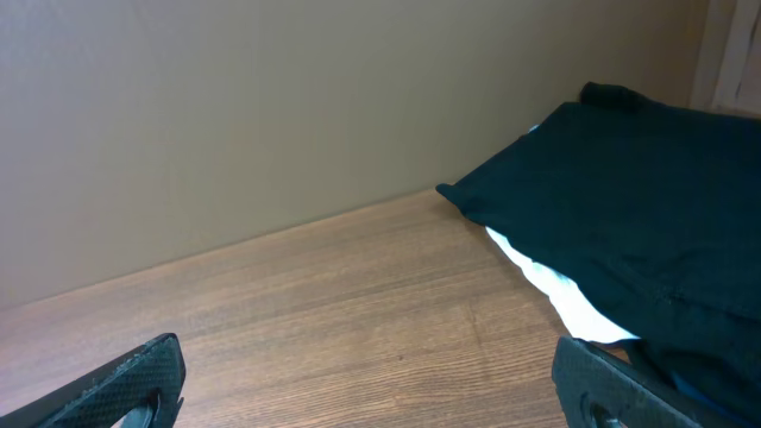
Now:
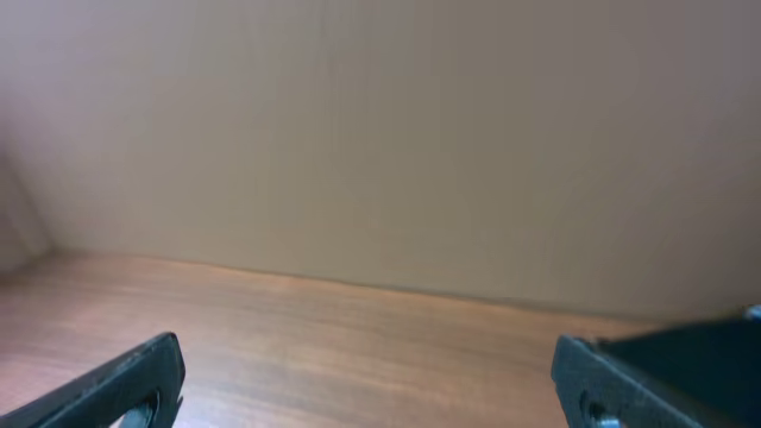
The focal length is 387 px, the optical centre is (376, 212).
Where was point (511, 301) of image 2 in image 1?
[372, 198]
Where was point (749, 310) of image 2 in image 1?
[527, 134]
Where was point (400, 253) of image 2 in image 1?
[264, 189]
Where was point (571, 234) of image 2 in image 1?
[391, 116]
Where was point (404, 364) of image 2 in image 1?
[293, 268]
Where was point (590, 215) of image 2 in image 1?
[398, 94]
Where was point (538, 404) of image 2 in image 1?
[406, 245]
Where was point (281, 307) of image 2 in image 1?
[164, 283]
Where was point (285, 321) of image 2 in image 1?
[171, 289]
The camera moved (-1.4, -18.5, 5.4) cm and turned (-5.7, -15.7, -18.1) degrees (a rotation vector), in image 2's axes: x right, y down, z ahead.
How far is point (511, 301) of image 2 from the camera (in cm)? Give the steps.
Match in image 1: (372, 198)
Lens distortion: small
With the camera's turn undone = (372, 198) rotated by (5.7, 15.7, 18.1) degrees = (490, 175)
Shift in y = 175 - 301 = -126 px
Pixels from centre = 175 - 212 = -37 px
Depth = (focal length * move down - pixels from centre * move ahead) / shift = (387 * (-18.5) - (-37) * 5.4) / (-126) = (-7159.5 - (-199.8)) / (-126) = -6959.7 / (-126) = 55.2 cm
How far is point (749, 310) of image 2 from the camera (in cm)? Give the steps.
Match in image 1: (527, 134)
Lens distortion: small
With the camera's turn undone = (527, 134) rotated by (5.7, 15.7, 18.1) degrees = (700, 156)
Shift in y = 156 - 310 = -154 px
Pixels from centre = 156 - 212 = -56 px
Depth = (focal length * move down - pixels from centre * move ahead) / shift = (387 * (-18.5) - (-56) * 5.4) / (-154) = (-7159.5 - (-302.4)) / (-154) = -6857.1 / (-154) = 44.5 cm
